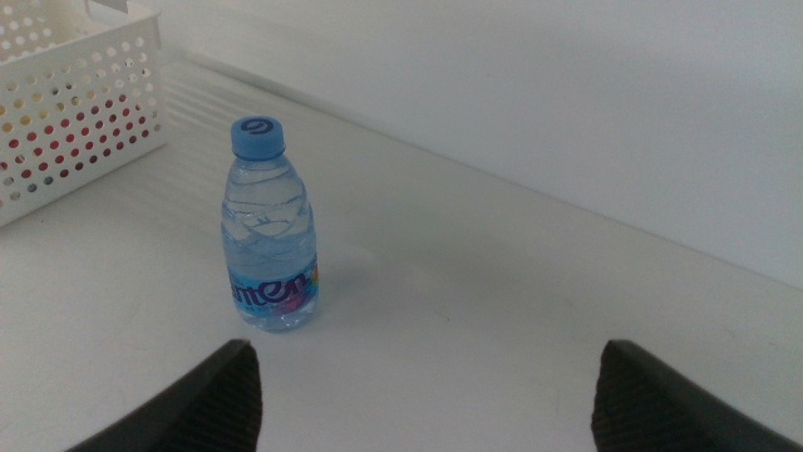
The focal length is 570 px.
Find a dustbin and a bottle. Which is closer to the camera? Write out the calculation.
Dustbin: pixel (69, 107), depth ≈ 50.5 cm
Bottle: pixel (267, 226), depth ≈ 37.6 cm
Comparison: 37.6 < 50.5
Closer to the camera: bottle
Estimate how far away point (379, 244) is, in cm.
51.9
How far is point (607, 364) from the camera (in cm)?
11.1
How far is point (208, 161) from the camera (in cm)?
61.0
